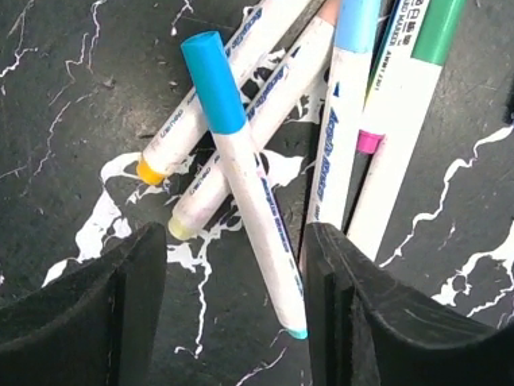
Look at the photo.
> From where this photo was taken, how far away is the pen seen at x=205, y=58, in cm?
15.7 cm
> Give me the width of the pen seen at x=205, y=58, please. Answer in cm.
1.2 cm
